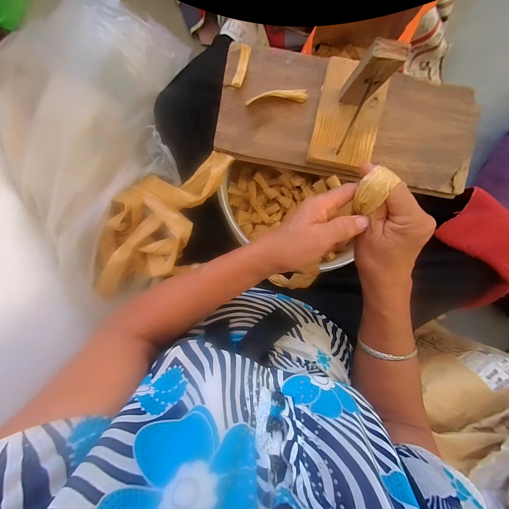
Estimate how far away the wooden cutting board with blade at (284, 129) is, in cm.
28.6
